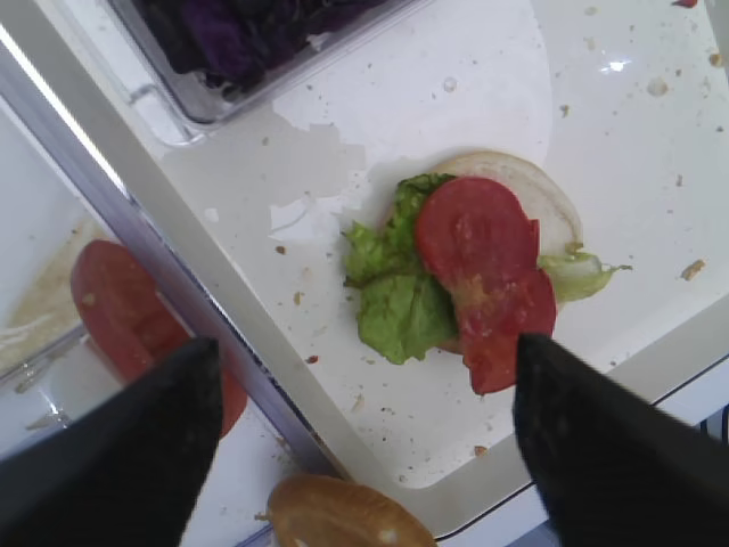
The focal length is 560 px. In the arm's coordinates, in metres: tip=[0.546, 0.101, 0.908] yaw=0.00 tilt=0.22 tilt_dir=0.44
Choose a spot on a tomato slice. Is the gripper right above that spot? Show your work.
Tomato slice: at (132, 327)
Going straight down, the gripper lands at: (307, 234)
Error right in the image ≈ -0.062 m
Error up in the image ≈ -0.016 m
Image right, in the arm's axes = (cos(yaw), sin(yaw)) = (cos(0.00), sin(0.00)) = (1.000, 0.000)
Image up, in the arm's axes = (-sin(yaw), cos(yaw)) = (0.000, 1.000)
Move = error right * image right + error up * image up = -0.062 * (1.000, 0.000) + (-0.016) * (0.000, 1.000) = (-0.062, -0.016) m
Target = tip + move = (0.546, 0.101) + (-0.062, -0.016) = (0.484, 0.085) m
Distance to move = sqrt((-0.062)^2 + (-0.016)^2) = 0.064 m
Lined up (within 0.02 m)? 0.064 >= 0.02, so no
